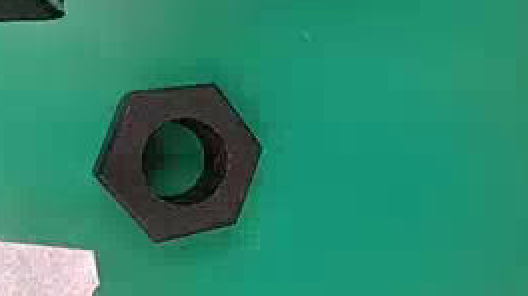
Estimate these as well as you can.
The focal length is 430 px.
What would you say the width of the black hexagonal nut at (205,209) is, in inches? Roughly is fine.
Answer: 4 inches
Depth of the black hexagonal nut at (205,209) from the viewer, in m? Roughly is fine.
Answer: 0.26 meters
